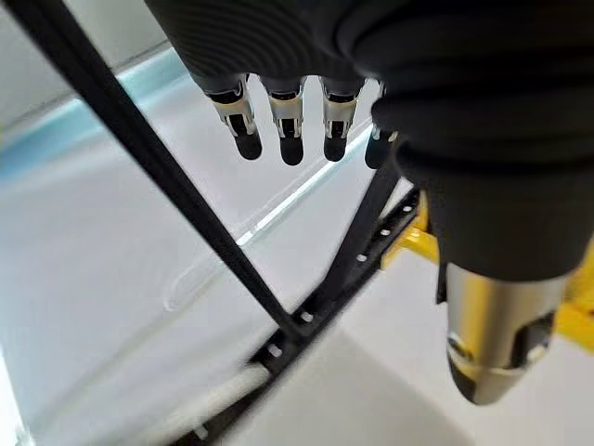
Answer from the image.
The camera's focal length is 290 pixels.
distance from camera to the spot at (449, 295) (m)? 0.072 m.
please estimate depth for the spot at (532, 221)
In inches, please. 1.9 in.
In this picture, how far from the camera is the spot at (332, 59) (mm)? 70 mm.
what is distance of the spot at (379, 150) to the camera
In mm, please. 183 mm.
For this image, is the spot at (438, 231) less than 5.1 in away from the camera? Yes.
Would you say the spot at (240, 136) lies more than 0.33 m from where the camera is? No.
